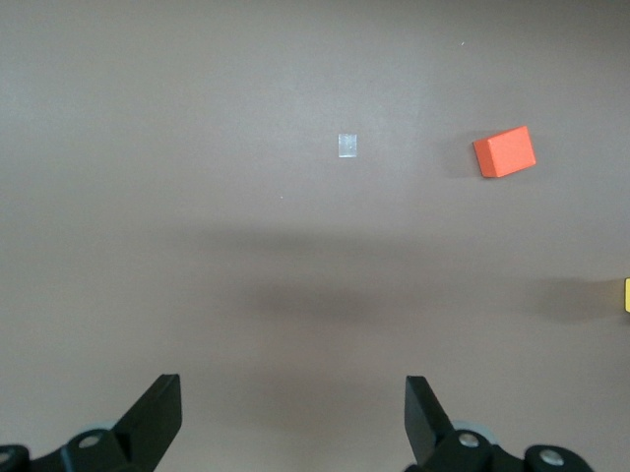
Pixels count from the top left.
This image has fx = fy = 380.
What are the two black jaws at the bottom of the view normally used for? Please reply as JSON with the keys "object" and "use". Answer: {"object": "black gripper jaws", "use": "grasping and holding objects"}
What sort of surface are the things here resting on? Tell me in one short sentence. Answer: They are resting on a smooth, plain grey surface with soft shadows across it.
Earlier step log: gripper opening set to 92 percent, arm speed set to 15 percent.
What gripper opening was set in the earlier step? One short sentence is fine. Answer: The gripper opening was set to 92 percent.
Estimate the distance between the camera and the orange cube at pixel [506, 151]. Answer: Roughly 18.2 in.
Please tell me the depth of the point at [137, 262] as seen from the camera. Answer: It's 21.4 in away.
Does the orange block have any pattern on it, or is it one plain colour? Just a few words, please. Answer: Plain, no visible pattern
